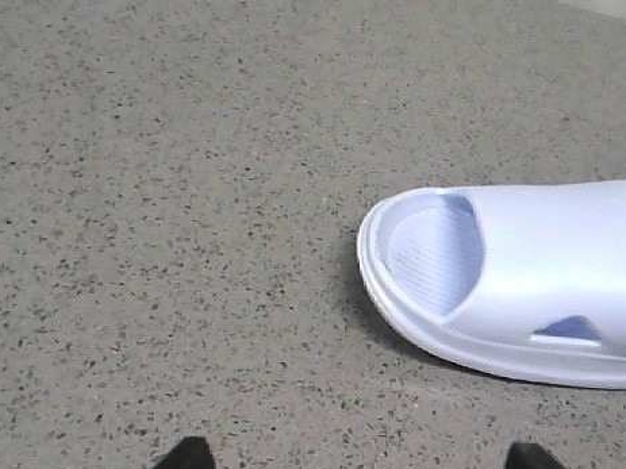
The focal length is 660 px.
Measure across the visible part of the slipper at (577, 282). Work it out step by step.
True span ≈ 9.1 cm
Edges: (574, 384), (581, 184)
Span in pixels = √((581 − 574)² + (384 − 184)²) = 200 px
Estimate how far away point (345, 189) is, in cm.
33.7
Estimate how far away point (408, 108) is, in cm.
39.3
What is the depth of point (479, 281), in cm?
26.5
